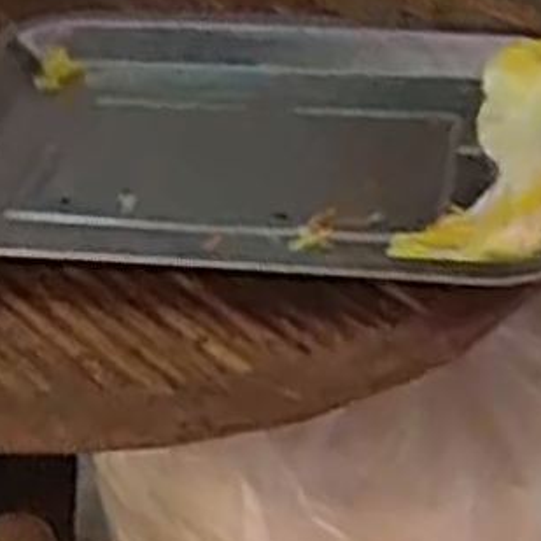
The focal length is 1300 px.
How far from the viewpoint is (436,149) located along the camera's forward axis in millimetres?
514

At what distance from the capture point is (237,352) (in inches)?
16.27

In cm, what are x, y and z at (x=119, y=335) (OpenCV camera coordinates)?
(-4.9, 2.1, 42.5)

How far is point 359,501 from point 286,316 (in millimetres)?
152

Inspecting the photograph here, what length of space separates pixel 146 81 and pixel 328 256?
0.492ft

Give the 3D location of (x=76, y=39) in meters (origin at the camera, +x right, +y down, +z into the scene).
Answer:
(-0.083, -0.098, 0.572)

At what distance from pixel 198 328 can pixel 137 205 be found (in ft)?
0.258

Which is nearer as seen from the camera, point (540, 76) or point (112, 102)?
point (540, 76)

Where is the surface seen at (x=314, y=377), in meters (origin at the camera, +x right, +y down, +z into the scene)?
(0.014, 0.033, 0.399)

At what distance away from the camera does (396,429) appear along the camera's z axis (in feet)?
1.864

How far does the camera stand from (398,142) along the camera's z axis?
1.703 feet

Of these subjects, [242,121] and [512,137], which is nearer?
[512,137]

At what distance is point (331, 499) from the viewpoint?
0.546 metres

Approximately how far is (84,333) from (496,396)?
23.4 cm

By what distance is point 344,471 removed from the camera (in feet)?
1.818

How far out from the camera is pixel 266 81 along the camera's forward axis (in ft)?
1.803

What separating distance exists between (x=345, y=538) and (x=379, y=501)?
0.022m

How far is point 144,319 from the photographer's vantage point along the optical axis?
16.95 inches

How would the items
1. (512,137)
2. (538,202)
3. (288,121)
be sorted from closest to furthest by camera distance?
1. (538,202)
2. (512,137)
3. (288,121)

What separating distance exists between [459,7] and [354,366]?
0.267 meters

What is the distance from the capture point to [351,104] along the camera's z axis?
53.2 centimetres

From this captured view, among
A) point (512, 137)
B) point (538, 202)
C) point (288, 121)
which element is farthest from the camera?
point (288, 121)
